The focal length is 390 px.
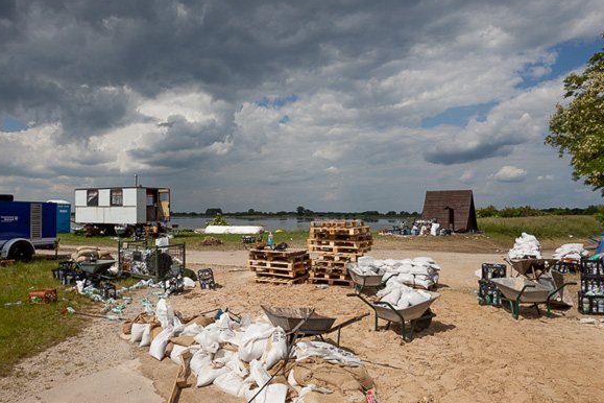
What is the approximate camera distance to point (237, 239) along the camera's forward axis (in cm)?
2674

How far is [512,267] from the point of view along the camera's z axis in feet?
41.4

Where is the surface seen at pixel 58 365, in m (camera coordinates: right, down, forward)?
(-3.75, 2.54, 5.61)

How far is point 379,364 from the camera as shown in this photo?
5.59 metres

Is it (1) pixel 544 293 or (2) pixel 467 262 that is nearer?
(1) pixel 544 293

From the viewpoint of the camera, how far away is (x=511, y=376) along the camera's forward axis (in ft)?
17.0

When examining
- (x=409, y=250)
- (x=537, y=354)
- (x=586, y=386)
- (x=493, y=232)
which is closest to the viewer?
(x=586, y=386)

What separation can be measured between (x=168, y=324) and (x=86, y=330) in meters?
2.09

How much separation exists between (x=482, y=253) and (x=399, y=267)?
1300 cm

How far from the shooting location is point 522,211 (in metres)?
54.5

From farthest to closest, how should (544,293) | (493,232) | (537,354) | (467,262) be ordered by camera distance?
(493,232) > (467,262) > (544,293) > (537,354)

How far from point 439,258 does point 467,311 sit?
10353 mm

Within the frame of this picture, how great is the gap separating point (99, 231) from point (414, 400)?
29281mm

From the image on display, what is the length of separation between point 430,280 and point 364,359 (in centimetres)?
507

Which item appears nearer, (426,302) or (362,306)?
(426,302)

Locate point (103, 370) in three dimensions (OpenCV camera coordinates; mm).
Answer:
(-2973, 2530, 5488)

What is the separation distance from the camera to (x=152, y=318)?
714cm

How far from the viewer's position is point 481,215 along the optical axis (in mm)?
52343

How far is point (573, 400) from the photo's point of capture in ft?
15.0

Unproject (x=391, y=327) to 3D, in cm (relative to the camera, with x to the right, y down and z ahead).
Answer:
(168, 240, 736)

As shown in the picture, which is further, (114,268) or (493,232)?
(493,232)

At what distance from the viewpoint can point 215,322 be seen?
6749mm

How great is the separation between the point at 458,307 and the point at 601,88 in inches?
650
